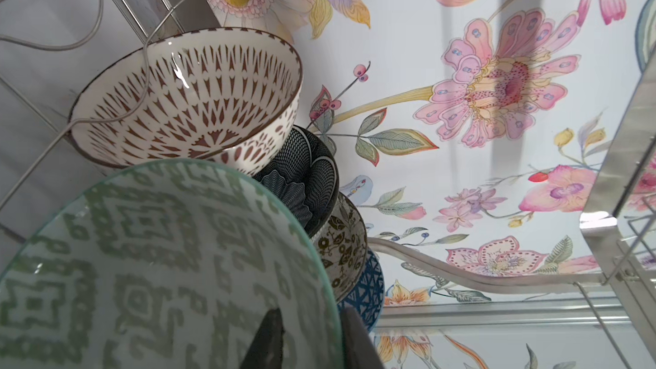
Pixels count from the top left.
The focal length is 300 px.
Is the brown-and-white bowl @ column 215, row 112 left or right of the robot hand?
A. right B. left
B. left

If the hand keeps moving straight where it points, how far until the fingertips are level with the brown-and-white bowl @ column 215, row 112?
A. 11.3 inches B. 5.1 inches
B. 5.1 inches

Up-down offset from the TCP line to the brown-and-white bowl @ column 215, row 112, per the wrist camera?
0.7 inches up

